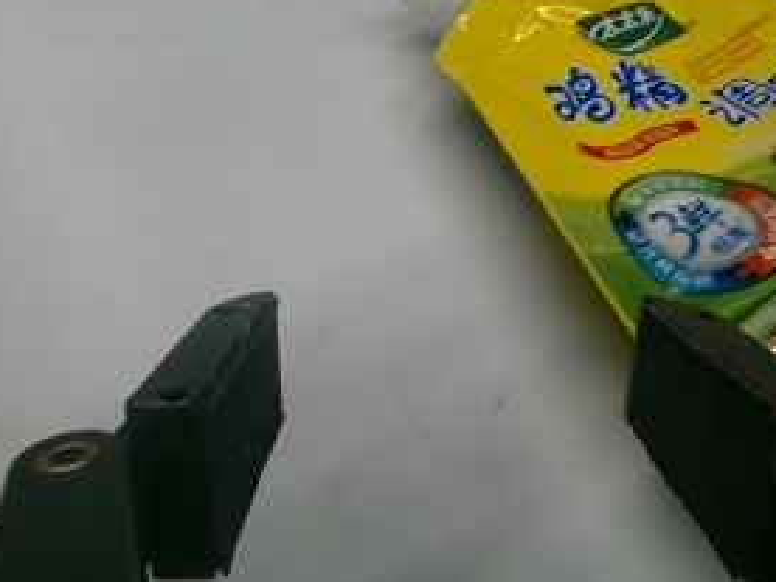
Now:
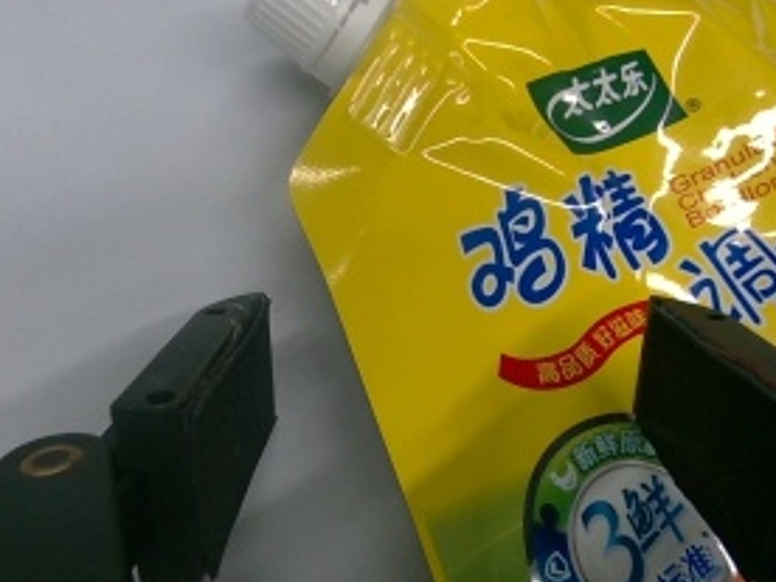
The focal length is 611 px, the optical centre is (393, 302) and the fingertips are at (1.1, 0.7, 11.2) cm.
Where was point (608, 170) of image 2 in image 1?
[638, 62]
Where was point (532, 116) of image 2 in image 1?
[581, 38]
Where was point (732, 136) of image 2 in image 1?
[722, 33]
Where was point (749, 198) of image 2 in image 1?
[741, 61]
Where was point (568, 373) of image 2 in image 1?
[626, 152]
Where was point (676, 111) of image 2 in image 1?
[680, 28]
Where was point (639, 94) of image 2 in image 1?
[652, 22]
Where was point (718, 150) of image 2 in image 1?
[714, 42]
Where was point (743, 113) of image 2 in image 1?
[727, 21]
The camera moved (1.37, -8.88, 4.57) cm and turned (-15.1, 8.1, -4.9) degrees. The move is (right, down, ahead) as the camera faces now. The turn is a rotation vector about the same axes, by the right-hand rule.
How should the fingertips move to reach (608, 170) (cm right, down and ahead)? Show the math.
Match in image 1: (638, 62)
Lens distortion: small
Without the rotation = (638, 62) rotated by (15.1, -8.1, 4.9) degrees = (598, -109)
Shift in y = -109 - 170 = -279 px
Pixels from centre = -109 - 302 = -411 px
Depth = (focal length × move down - pixels from centre × move ahead) / shift = (611 × (-8.88) - (-411) × 4.57) / (-279) = (-5425.68 - (-1878.27)) / (-279) = -3547.41 / (-279) = 12.7 cm
Right of the camera = (x - centre x) × depth / focal length = (608 - 393) × 12.7 / 611 = 4.5 cm
Down from the camera = (y - centre y) × depth / focal length = (170 - 302) × 12.7 / 611 = -2.7 cm
From the fingertips = (right, down, depth) - fingertips = (4.5, -2.7, 12.7) - (1.1, 0.7, 11.2) = (3.4, -3.4, 1.5) cm
Would closing now pinch that exact spot? no
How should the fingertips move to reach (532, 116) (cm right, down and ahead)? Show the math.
Match in image 1: (581, 38)
Lens distortion: small
Without the rotation = (581, 38) rotated by (15.1, -8.1, 4.9) degrees = (544, -150)
Shift in y = -150 - 116 = -266 px
Pixels from centre = -150 - 302 = -452 px
Depth = (focal length × move down - pixels from centre × move ahead) / shift = (611 × (-8.88) - (-452) × 4.57) / (-266) = (-5425.68 - (-2065.64)) / (-266) = -3360.04 / (-266) = 12.6 cm
Right of the camera = (x - centre x) × depth / focal length = (532 - 393) × 12.6 / 611 = 2.9 cm
Down from the camera = (y - centre y) × depth / focal length = (116 - 302) × 12.6 / 611 = -3.8 cm
From the fingertips = (right, down, depth) - fingertips = (2.9, -3.8, 12.6) - (1.1, 0.7, 11.2) = (1.8, -4.5, 1.4) cm
Would closing now pinch that exact spot? no
